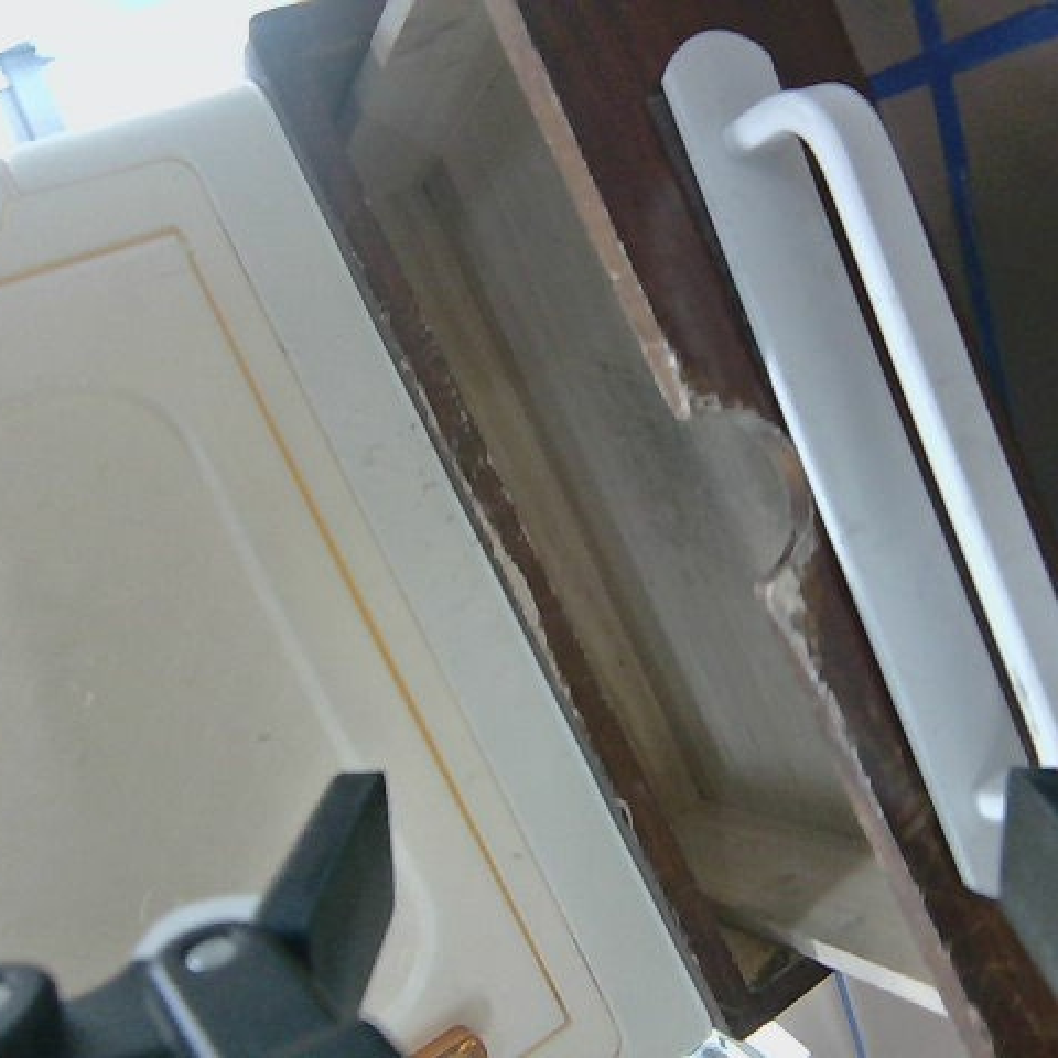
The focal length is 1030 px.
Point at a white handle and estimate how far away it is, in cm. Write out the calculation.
Location: (737, 122)
Endpoints: (808, 477), (986, 412)
Size in pixels = sqrt((986 - 808)**2 + (477 - 412)**2) = 189 px
Physical size ~ 3.8 cm
Distance = focal length * physical size / size in pixels = 1030 * 3.8 / 189 = 20.7 cm
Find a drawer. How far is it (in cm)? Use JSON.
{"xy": [721, 772], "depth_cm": 41.4}
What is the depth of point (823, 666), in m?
0.22
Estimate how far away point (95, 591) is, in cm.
27.0
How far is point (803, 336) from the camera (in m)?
0.22
